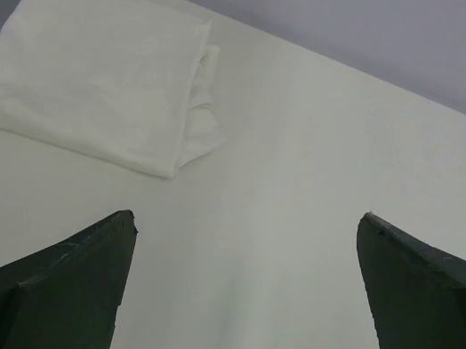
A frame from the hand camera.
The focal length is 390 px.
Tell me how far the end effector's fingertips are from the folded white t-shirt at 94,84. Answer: approx 33.0 centimetres
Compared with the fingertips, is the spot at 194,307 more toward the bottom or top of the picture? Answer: bottom
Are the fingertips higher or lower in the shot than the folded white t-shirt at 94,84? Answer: lower
